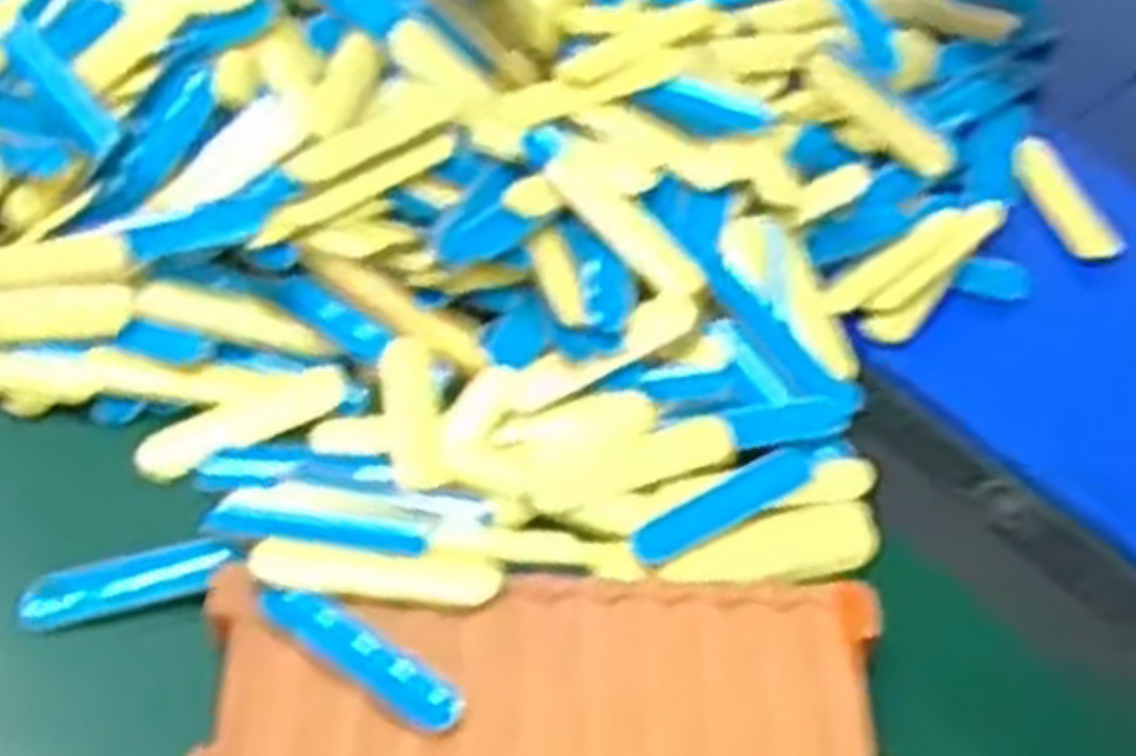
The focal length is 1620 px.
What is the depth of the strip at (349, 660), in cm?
42.0
